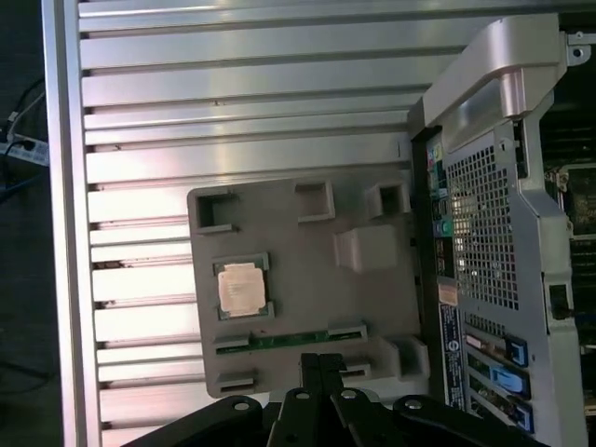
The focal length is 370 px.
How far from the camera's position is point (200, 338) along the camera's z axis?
0.36 m

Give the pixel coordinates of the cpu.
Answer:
(241, 288)

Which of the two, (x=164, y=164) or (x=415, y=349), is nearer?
(x=415, y=349)

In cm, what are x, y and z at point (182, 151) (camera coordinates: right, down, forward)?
(-11.4, -7.8, 37.1)

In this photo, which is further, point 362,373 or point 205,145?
point 205,145

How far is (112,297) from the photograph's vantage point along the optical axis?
364mm

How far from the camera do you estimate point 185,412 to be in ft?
1.19

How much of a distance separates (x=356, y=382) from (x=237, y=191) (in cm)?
22.0

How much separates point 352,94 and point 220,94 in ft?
0.44

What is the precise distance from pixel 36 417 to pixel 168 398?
43.62 inches

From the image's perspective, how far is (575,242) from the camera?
36.3 cm

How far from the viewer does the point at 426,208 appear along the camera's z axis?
1.173ft

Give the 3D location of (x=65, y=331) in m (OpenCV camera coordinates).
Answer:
(-0.227, 0.100, 0.359)

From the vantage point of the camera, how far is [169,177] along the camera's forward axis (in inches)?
14.59

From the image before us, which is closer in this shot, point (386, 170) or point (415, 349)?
point (415, 349)

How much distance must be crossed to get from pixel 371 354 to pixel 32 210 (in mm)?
1201

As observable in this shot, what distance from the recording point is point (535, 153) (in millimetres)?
224

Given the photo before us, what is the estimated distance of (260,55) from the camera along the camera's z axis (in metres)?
0.38
